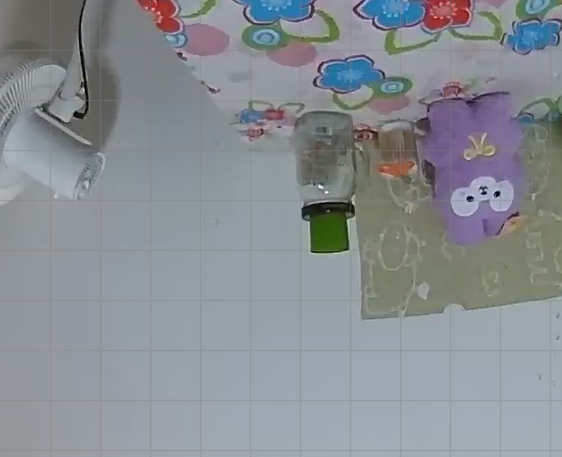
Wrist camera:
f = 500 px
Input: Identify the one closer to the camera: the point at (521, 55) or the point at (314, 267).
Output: the point at (521, 55)
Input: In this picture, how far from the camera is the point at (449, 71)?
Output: 56.1 cm
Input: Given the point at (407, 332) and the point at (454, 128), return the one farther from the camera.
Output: the point at (407, 332)
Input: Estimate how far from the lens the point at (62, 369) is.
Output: 85.2 cm
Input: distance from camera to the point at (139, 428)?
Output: 80.2 cm
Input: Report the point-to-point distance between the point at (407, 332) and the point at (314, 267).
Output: 17.4 cm
